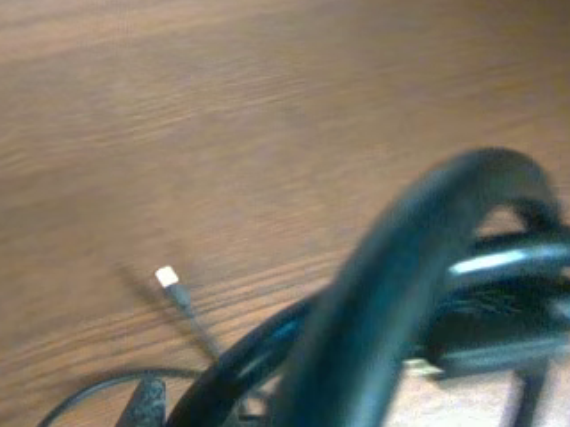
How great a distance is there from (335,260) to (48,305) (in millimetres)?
225

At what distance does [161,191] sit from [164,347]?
12.4 cm

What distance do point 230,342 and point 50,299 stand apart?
0.131 metres

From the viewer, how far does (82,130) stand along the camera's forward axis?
449 mm

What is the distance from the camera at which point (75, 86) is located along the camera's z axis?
0.464 meters

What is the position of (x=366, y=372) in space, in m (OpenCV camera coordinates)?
(0.007, 0.013, 0.051)

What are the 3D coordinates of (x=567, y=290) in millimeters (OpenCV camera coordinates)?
(41, 11, 93)

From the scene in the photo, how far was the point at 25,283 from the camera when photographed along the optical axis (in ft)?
1.257

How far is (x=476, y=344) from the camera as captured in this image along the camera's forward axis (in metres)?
0.089

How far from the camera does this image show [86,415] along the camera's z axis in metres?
0.363

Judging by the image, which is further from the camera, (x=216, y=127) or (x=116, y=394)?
(x=216, y=127)

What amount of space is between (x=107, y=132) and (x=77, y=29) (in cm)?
11.0

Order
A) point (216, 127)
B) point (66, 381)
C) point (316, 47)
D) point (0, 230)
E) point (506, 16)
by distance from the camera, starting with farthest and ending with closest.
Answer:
point (506, 16)
point (316, 47)
point (216, 127)
point (0, 230)
point (66, 381)

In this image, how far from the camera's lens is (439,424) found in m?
0.449

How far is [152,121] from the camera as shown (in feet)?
1.557

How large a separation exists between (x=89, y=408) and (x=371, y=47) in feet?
1.416

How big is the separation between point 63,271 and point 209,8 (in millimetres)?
298

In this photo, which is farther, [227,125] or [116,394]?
[227,125]

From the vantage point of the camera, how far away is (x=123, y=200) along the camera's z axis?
1.429ft

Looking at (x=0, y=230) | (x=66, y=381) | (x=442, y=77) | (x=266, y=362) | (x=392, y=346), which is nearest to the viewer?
(x=392, y=346)

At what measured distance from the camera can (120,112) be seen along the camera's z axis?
0.468m

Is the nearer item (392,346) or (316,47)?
(392,346)

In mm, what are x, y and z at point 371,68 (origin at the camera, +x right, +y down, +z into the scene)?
(82, -142, 586)
